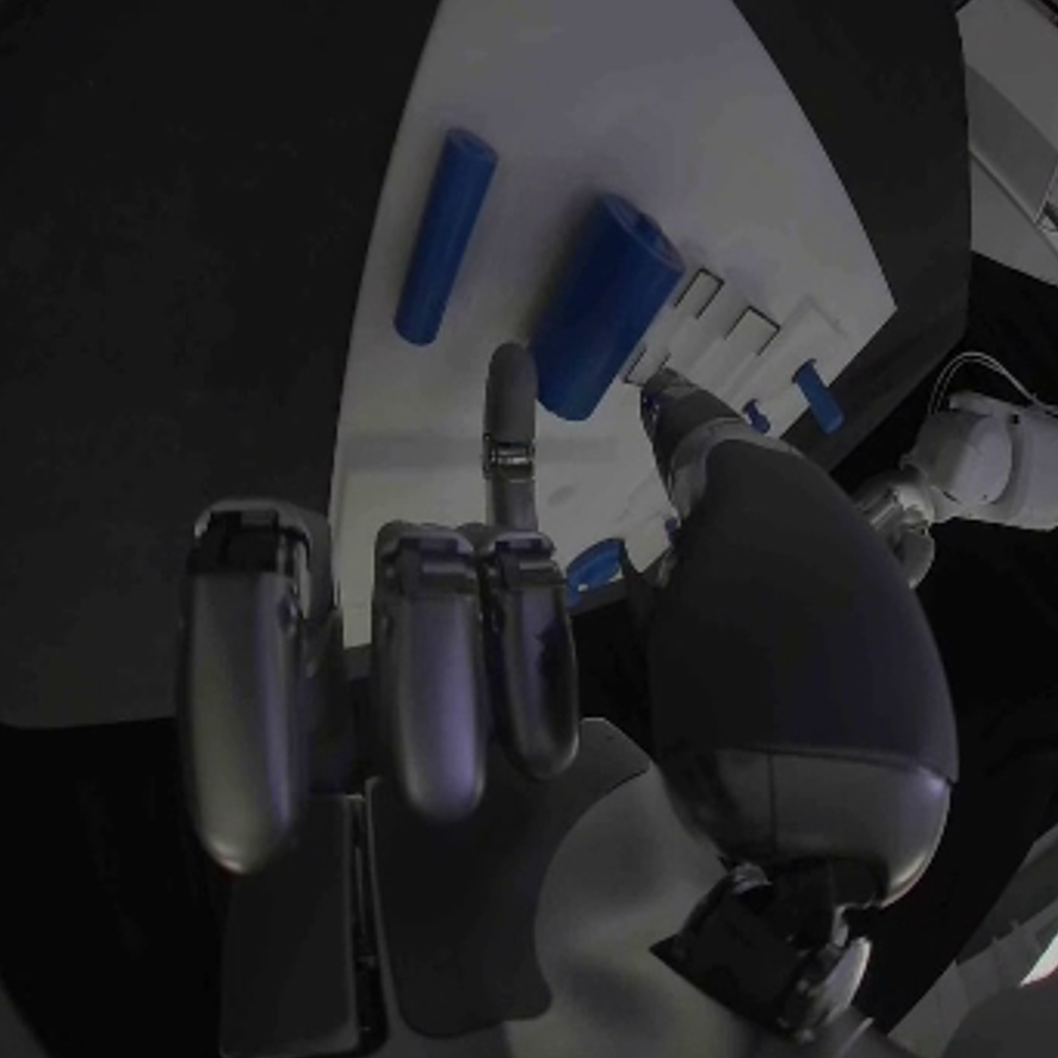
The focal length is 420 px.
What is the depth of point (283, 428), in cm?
13.3
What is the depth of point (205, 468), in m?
0.13
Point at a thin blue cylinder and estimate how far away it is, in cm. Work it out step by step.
Position in the image: (443, 233)
Opposite edges: (407, 343), (475, 137)
Size in the image = sqrt((475 - 407)^2 + (343 - 137)^2) = 217 px
Actual size ≈ 4.7 cm
Distance from the camera = focal length * actual size / size in the image = 420 * 4.7 / 217 = 9.1 cm
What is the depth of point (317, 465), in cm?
15.3
